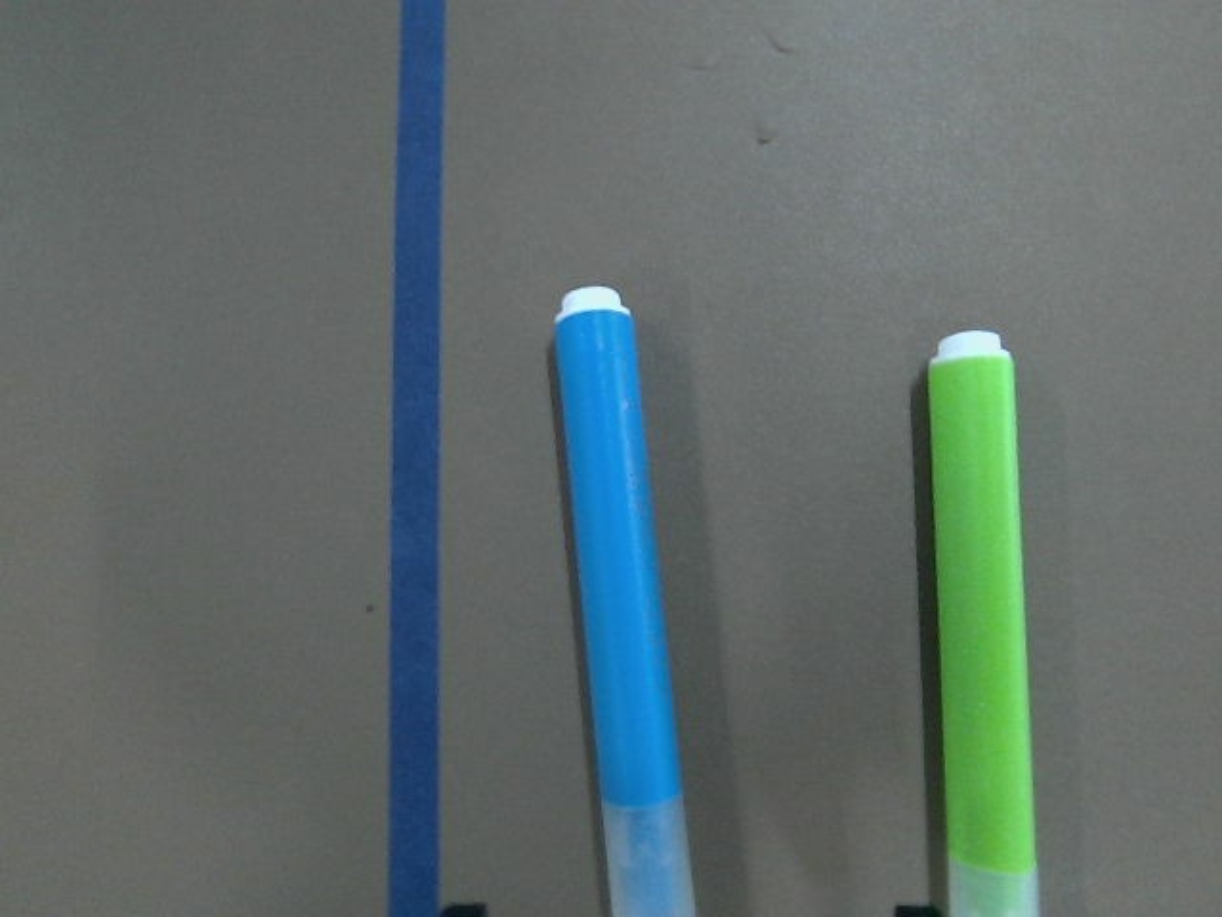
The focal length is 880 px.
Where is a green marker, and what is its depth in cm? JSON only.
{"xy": [974, 430], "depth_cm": 16.4}
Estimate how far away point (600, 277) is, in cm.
18.6
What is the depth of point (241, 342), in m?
0.188
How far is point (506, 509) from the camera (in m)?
0.181
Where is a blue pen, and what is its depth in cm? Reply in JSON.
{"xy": [596, 339], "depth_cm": 17.1}
